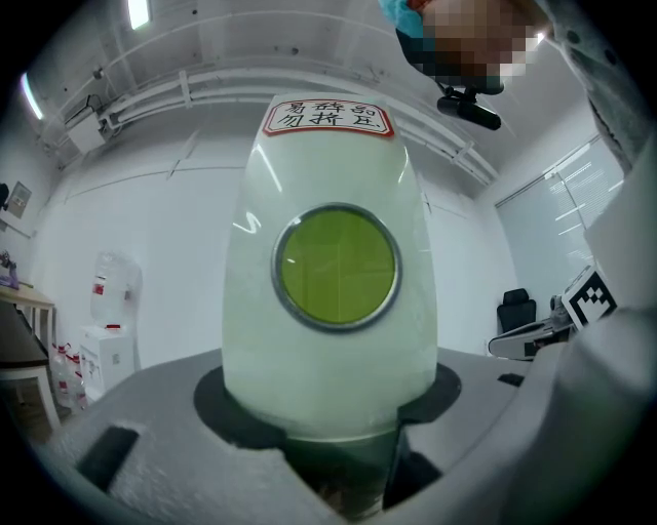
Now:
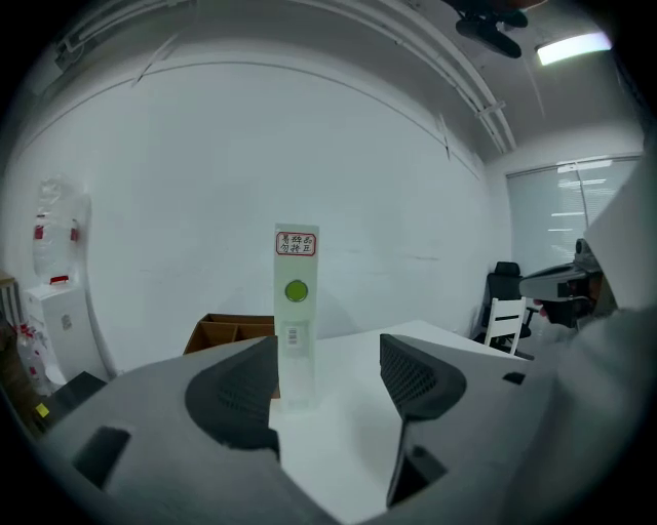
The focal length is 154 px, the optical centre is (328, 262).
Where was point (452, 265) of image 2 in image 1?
[447, 311]
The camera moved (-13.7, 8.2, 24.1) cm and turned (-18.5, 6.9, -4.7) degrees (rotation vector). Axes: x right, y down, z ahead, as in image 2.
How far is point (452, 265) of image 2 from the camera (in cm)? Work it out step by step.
In image 1: (447, 311)
Lens distortion: too large to triangulate
Depth by eye: about 102.7 cm
